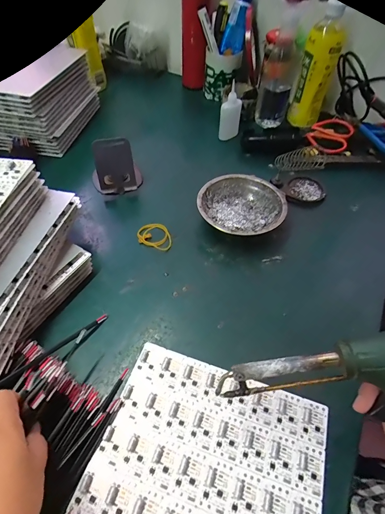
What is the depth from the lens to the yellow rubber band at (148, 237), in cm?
45.6
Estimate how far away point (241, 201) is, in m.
0.443
